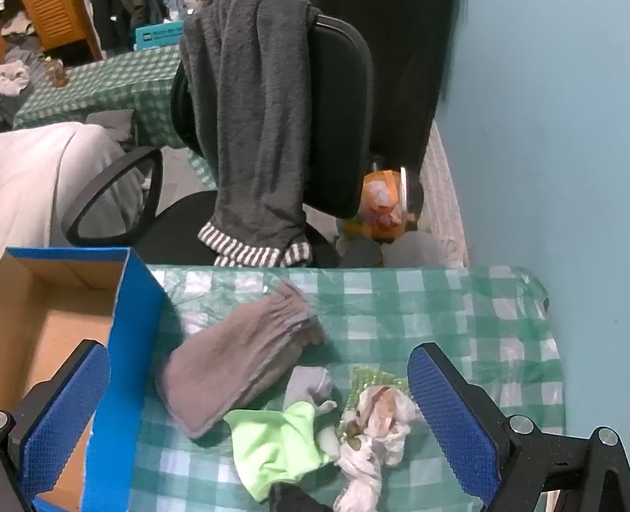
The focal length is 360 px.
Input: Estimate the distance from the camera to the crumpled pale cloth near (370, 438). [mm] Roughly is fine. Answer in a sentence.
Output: Relative to the camera, the crumpled pale cloth near (370, 438) sits at a depth of 325 mm.
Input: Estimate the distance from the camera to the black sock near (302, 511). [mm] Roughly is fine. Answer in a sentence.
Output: Relative to the camera, the black sock near (302, 511) sits at a depth of 290 mm.
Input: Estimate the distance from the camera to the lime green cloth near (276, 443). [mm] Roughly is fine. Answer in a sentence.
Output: Relative to the camera, the lime green cloth near (276, 443) sits at a depth of 353 mm.
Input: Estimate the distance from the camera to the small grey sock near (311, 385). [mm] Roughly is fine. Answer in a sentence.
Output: Relative to the camera, the small grey sock near (311, 385) sits at a depth of 352 mm.
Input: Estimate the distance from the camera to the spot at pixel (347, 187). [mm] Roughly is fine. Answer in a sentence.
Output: Relative to the camera, the spot at pixel (347, 187) sits at a depth of 601 mm.
